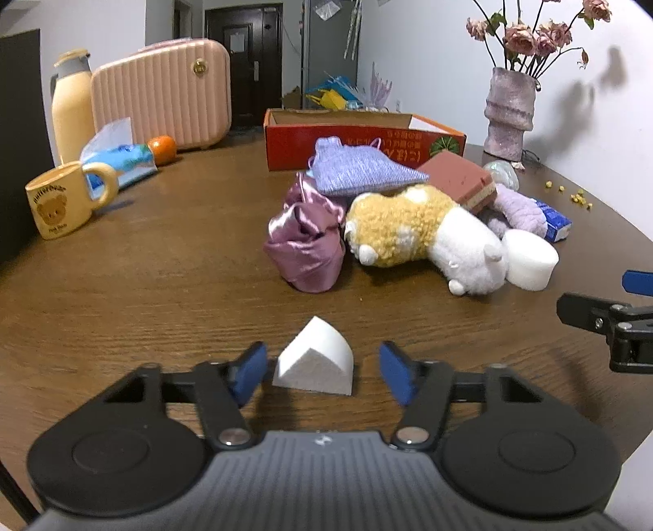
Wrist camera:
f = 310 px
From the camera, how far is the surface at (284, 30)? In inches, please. 135.7 inches
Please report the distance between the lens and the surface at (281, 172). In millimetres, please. 425 millimetres
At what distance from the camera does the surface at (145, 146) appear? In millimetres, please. 413 millimetres
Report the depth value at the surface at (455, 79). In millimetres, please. 1098 millimetres
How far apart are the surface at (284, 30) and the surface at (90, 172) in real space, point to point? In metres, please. 4.702 metres
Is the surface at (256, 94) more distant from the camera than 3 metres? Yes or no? yes
